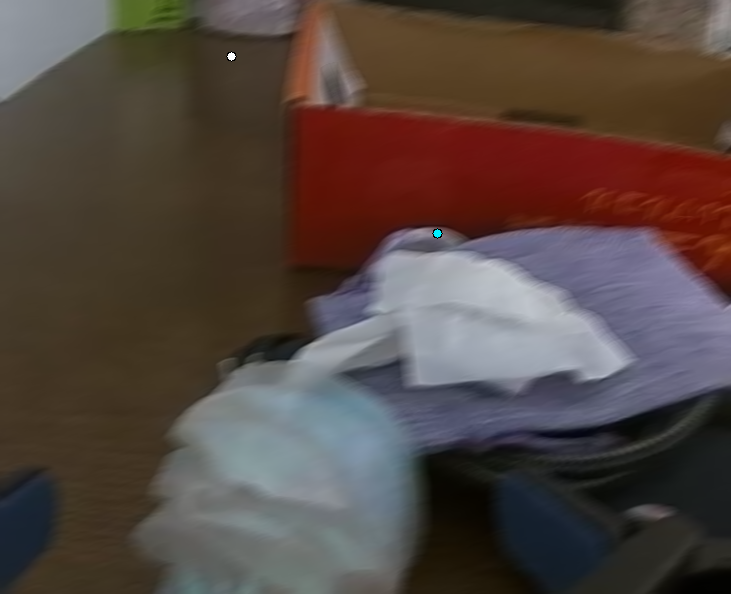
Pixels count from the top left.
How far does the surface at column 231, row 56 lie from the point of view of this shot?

Roughly 57.7cm

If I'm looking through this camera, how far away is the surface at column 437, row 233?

Roughly 25.2cm

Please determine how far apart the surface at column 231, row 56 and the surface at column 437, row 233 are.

Roughly 39.5cm

